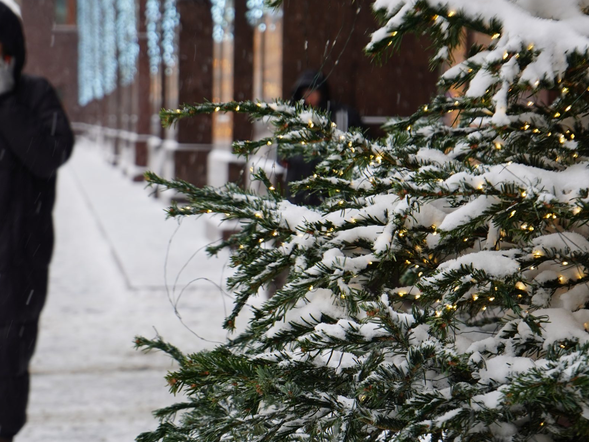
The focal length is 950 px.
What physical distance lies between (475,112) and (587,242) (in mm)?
404

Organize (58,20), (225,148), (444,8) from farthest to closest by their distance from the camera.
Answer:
(58,20) → (225,148) → (444,8)

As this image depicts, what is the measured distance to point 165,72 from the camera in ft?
58.7

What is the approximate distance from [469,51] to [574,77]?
0.32 m

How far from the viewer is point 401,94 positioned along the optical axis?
7.91 meters

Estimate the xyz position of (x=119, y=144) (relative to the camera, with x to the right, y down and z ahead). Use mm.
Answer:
(-5162, -2264, 27863)

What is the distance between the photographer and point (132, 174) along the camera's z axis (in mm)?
21487

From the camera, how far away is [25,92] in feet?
12.3

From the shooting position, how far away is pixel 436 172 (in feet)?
5.67

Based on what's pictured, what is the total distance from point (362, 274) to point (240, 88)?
10.4m

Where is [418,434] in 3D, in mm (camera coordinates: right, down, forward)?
(204, 352, 1574)

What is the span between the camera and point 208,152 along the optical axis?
50.3 ft

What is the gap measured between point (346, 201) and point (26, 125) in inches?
80.4

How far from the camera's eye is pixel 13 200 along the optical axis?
11.8 ft

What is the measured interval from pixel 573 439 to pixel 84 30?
159 feet

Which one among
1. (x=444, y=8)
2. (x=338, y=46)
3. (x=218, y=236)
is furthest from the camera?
(x=218, y=236)

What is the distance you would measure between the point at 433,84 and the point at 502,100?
248 inches

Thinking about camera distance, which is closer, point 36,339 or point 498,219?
point 498,219

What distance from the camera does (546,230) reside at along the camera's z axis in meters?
1.75

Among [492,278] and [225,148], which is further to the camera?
[225,148]

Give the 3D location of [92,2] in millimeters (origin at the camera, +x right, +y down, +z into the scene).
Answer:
(-9001, -9705, 41976)

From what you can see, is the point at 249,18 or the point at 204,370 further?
the point at 249,18

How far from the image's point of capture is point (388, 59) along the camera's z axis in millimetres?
1774
